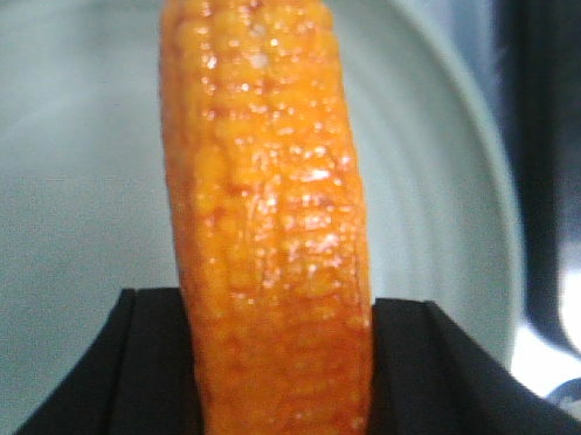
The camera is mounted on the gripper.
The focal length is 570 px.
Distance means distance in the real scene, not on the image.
The Euclidean distance from the spot at pixel column 286, row 425 to the spot at pixel column 228, row 422 measures 0.4 in.
The distance from the camera to the spot at pixel column 228, row 422 is 3.6 in.
Depth-wise, the spot at pixel column 562, row 263 exceeds the spot at pixel column 286, row 425 by 2.7 in.
Relative to the camera, the spot at pixel column 54, row 275 sits at a depth of 6.2 in.
